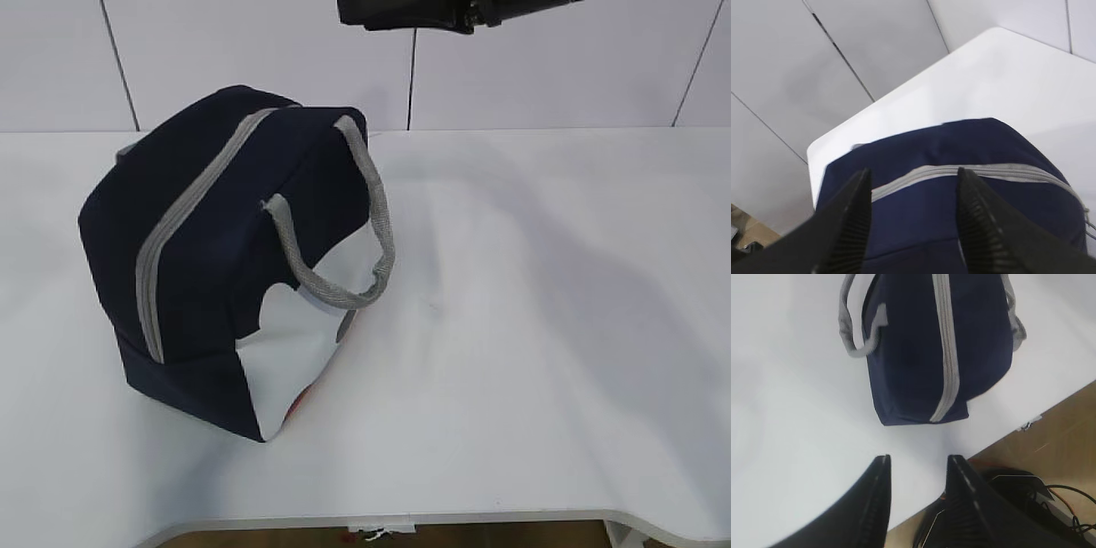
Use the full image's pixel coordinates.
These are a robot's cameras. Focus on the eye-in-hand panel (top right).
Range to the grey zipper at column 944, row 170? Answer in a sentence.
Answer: Measured from the camera, the grey zipper at column 944, row 170 is 22.1 centimeters away.
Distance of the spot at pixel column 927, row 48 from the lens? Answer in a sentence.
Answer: Looking through the camera, the spot at pixel column 927, row 48 is about 126.8 centimeters away.
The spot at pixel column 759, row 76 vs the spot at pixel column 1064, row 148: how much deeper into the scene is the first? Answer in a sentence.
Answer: Behind the spot at pixel column 1064, row 148, at a greater camera distance, sits the spot at pixel column 759, row 76, by 59.6 centimeters.
